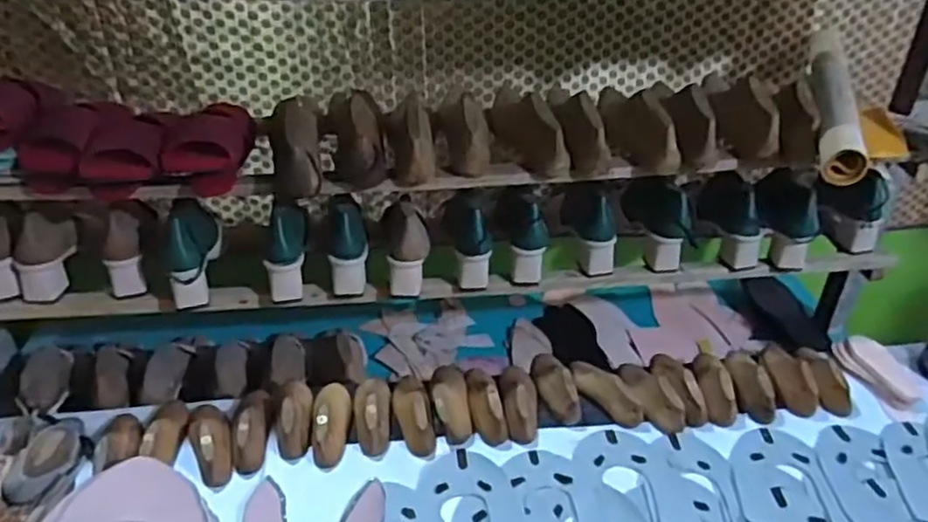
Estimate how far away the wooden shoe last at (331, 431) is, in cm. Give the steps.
Endpoints: (333, 382), (327, 469)
True size ≈ 11.9 cm
Apparent size = √((333 − 327)² + (469 − 382)²) = 87 px
Focal length ≈ 700 px
Depth = focal length × true size / apparent size = 700 × 11.9 / 87 = 95.7 cm
